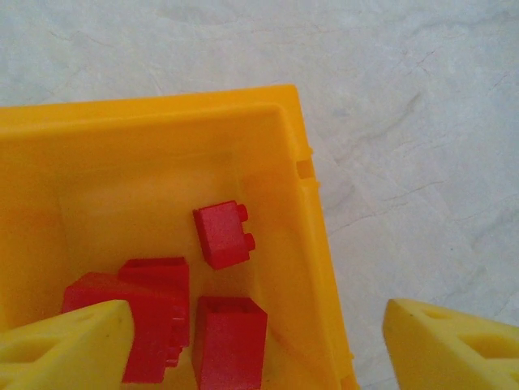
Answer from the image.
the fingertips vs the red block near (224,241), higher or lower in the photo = lower
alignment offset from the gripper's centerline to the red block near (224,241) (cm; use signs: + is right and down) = (-1.7, 2.3)
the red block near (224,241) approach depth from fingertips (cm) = 7.2
